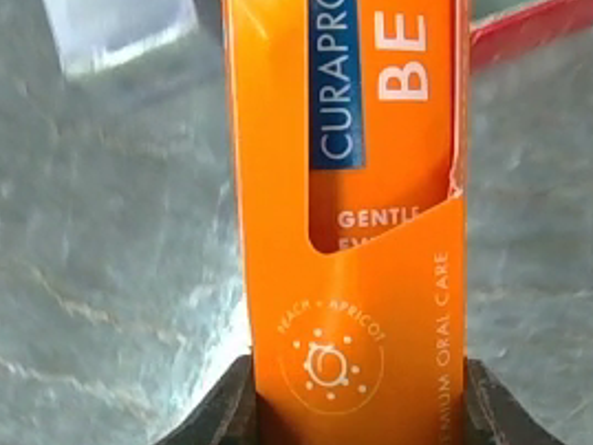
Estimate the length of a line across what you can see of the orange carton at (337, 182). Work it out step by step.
Physical span ≈ 3.1 cm
Edge pixels: (239, 182), (461, 182)
Span in the image = 461 - 239 = 222 px
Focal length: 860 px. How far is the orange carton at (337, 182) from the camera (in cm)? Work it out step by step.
Distance from the camera = focal length · physical span / span in the image = 860 · 3.1 / 222 = 12.0 cm
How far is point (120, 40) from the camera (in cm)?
25.3
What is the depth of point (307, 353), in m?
0.117
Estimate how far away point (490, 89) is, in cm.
27.6
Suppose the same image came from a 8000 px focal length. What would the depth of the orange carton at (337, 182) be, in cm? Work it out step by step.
Distance from the camera = focal length · physical span / span in the image = 8000 · 3.1 / 222 = 111.7 cm
